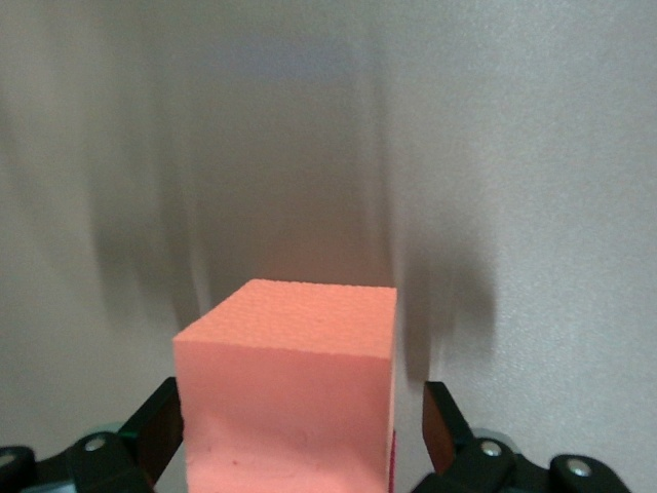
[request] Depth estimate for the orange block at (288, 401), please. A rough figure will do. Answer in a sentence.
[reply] The orange block at (288, 401) lies at roughly 0.10 metres from the camera.
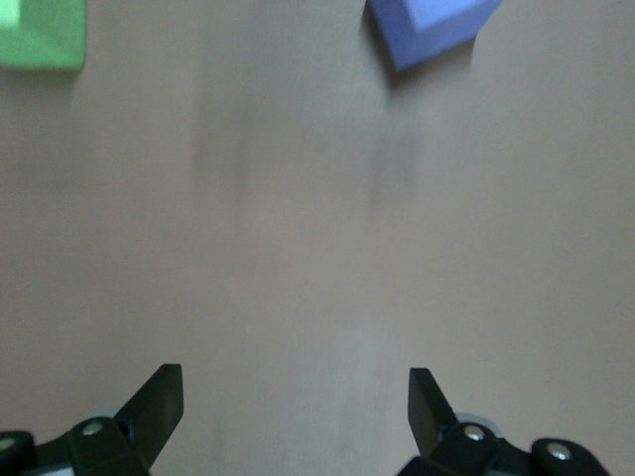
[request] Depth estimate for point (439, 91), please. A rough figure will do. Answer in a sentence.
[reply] Point (439, 91) lies at roughly 0.28 metres from the camera.
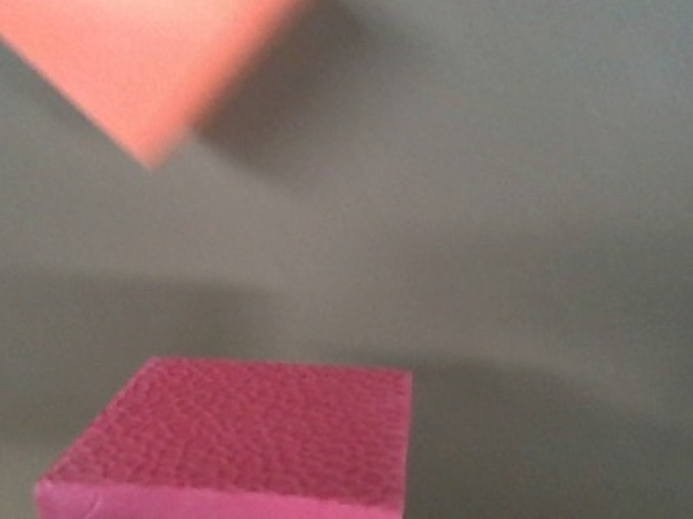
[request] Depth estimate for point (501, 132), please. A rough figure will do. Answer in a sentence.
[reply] Point (501, 132) lies at roughly 0.25 metres from the camera.
